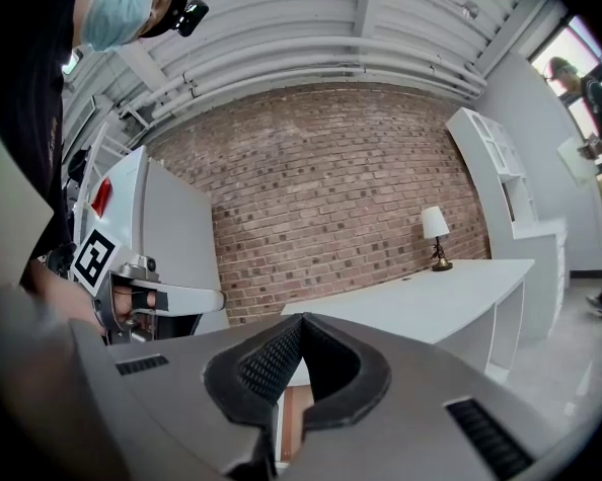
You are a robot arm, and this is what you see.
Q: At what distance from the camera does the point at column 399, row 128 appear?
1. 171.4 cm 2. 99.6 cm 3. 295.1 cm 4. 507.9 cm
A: 2
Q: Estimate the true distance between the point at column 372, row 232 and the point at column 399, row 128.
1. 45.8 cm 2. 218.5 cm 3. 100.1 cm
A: 3
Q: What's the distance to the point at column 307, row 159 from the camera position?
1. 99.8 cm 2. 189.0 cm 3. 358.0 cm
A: 1
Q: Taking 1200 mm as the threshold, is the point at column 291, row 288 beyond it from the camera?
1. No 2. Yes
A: 1
